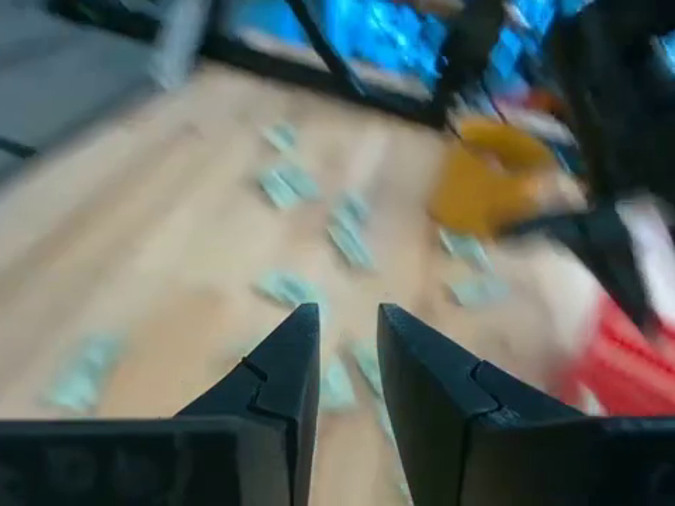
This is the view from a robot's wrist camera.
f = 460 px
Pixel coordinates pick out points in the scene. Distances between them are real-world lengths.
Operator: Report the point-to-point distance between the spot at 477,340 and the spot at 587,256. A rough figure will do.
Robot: 12 cm
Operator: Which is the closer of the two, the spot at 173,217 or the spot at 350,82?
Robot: The spot at 173,217
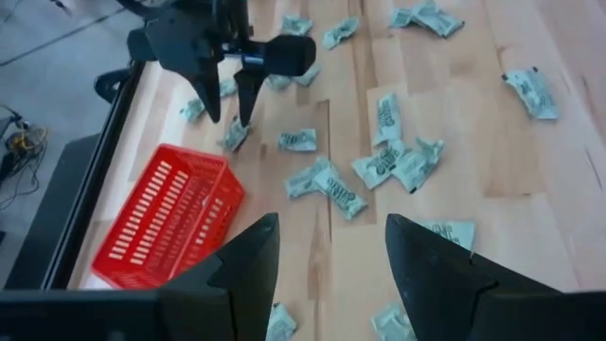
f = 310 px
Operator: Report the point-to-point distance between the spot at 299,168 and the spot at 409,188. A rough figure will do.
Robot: 12 cm
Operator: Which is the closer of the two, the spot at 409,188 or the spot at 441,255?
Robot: The spot at 441,255
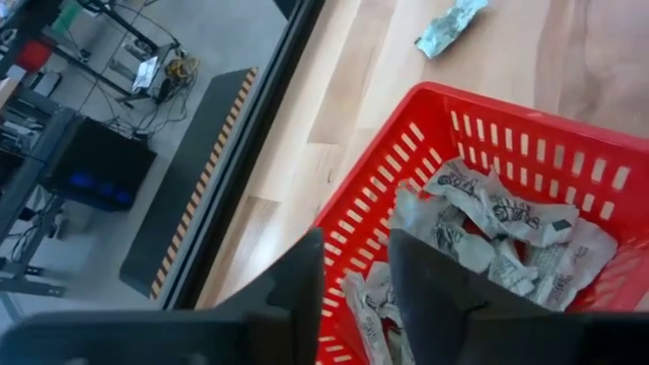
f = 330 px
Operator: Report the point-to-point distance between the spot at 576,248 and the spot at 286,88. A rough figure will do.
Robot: 27 cm
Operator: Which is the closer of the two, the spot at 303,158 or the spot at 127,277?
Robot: The spot at 303,158
